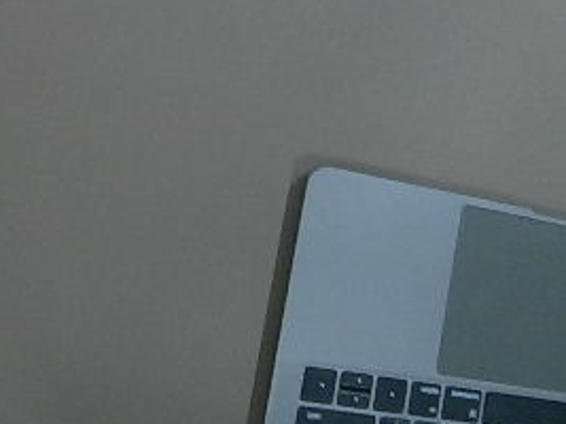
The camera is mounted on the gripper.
Would the point at (560, 213) be farther from the viewpoint than the point at (227, 314)? Return a boolean. True
Estimate the distance from the camera to the point at (302, 94). (in mm) 462
Range to the point at (348, 119), in mm? 473
